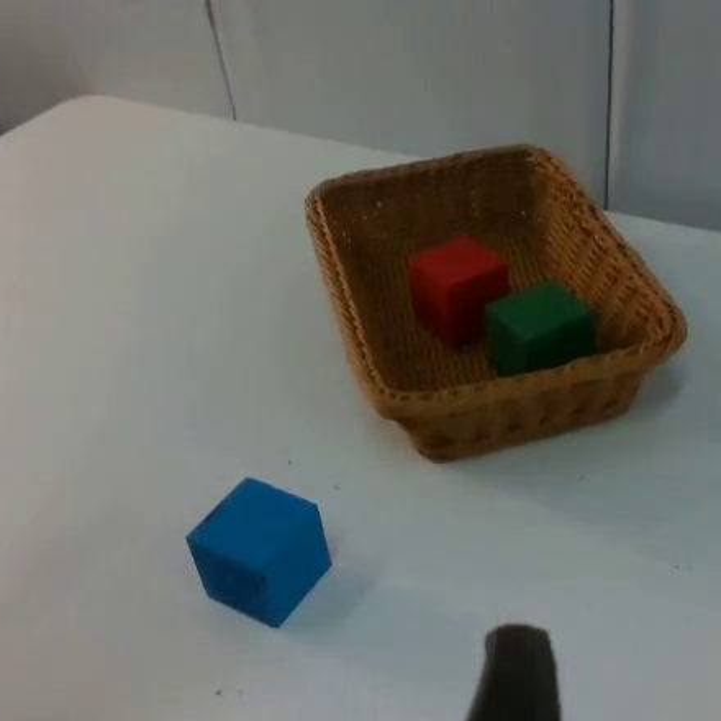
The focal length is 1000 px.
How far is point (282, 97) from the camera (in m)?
0.950
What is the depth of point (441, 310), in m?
0.654
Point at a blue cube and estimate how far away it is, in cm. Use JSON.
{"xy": [258, 548], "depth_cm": 49.6}
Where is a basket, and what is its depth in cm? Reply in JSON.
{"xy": [494, 408], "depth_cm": 56.2}
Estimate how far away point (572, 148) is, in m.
0.821
